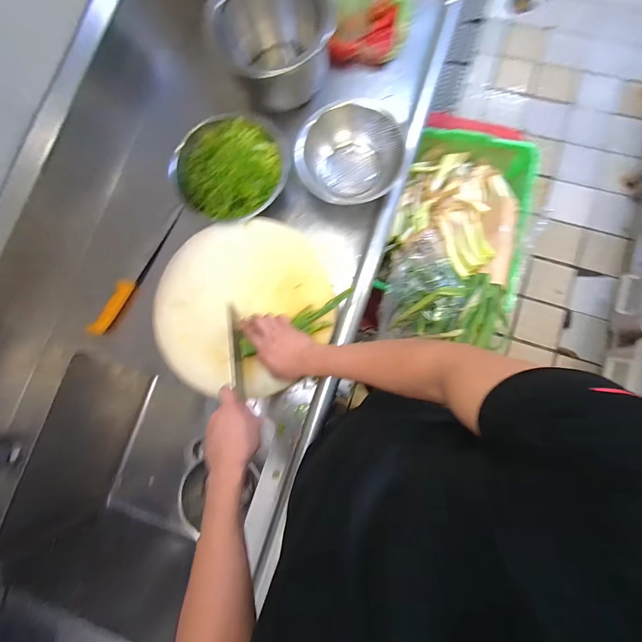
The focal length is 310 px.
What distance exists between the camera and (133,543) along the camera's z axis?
2.612ft

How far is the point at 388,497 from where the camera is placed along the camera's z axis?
27.6 centimetres

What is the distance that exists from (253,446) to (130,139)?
820 mm

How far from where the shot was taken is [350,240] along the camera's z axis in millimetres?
705

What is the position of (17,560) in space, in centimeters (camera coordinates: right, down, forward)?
(-65.3, 51.7, 69.7)

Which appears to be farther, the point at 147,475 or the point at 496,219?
the point at 147,475

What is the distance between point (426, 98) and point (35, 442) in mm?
1162

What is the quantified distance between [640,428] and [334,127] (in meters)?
0.672

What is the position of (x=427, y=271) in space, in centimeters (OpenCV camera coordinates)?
(23.8, -10.9, 69.3)

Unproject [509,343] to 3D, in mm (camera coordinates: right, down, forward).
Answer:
(824, 98, 1352)

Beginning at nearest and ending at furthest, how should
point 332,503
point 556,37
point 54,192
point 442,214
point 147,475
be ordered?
point 332,503, point 54,192, point 442,214, point 147,475, point 556,37

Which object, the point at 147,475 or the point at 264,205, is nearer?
the point at 264,205

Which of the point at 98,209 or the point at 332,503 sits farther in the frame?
the point at 98,209

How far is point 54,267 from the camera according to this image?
679 millimetres

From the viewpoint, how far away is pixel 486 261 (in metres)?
0.737

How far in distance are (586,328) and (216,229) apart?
1530mm

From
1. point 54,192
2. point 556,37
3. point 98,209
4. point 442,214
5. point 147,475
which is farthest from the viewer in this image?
point 556,37

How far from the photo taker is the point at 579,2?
149.3 cm

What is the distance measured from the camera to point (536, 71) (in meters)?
1.508

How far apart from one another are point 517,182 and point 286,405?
832 millimetres

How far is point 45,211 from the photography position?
0.640 meters

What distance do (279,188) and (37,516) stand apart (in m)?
0.911

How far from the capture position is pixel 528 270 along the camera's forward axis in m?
1.394
